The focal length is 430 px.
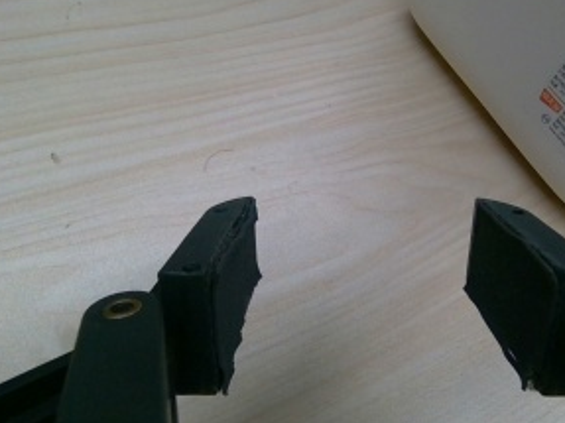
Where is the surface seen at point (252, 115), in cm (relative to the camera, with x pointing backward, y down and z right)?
(-17.8, -4.0, -1.1)

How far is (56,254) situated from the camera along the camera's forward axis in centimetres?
14.4

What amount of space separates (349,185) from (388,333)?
57mm

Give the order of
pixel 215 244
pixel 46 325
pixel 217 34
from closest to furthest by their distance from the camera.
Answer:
pixel 215 244 < pixel 46 325 < pixel 217 34

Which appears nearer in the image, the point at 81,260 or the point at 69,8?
the point at 81,260

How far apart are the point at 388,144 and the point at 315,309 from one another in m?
0.078

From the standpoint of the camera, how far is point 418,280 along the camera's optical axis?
0.145 m

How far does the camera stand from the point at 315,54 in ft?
0.655

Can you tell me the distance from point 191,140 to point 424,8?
121 millimetres

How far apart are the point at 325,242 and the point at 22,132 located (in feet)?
0.389

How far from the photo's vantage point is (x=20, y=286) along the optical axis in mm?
138

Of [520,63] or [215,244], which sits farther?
[520,63]

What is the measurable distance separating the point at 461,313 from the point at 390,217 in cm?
4.2

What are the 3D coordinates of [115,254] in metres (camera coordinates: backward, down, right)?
(-0.145, 0.014, -0.053)

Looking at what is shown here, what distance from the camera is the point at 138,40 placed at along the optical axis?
7.72 inches

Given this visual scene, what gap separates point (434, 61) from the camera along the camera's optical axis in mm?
203

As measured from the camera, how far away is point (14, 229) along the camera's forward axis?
0.484ft

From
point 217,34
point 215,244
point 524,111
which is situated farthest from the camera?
point 217,34

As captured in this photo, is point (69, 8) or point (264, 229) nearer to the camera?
point (264, 229)

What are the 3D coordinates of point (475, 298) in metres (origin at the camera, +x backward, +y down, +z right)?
(-0.095, 0.020, 0.045)

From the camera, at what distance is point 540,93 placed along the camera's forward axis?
0.143m

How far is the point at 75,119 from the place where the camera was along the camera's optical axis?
6.76 inches

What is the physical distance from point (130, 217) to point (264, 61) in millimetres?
93
